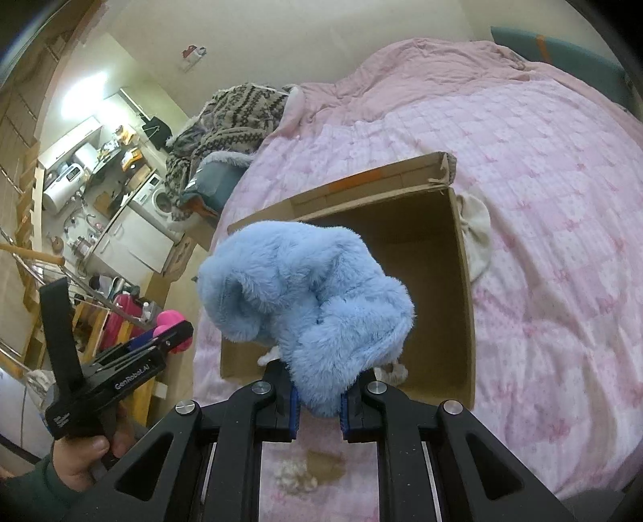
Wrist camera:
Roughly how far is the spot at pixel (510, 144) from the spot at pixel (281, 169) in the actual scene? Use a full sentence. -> The Euclidean distance from the spot at pixel (510, 144) to the spot at pixel (281, 169) measures 0.620 meters.
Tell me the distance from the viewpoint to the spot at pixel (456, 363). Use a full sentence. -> The spot at pixel (456, 363) sits 0.228 meters from the camera.
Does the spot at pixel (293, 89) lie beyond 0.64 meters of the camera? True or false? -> true
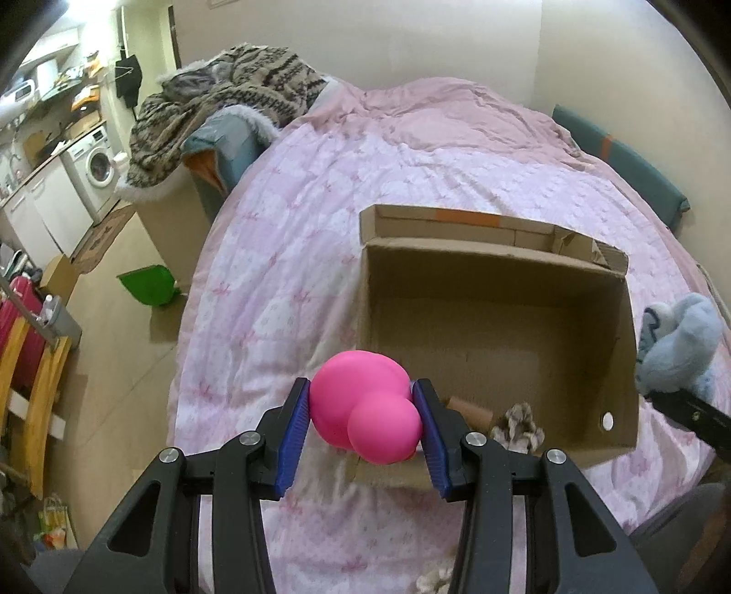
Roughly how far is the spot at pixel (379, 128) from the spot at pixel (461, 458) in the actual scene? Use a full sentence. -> The Euclidean distance from the spot at pixel (379, 128) to the spot at pixel (461, 458) measures 1.028 meters.
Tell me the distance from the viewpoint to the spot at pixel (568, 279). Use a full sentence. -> The spot at pixel (568, 279) sits 0.228 meters from the camera.
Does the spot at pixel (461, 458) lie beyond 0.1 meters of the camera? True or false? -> false
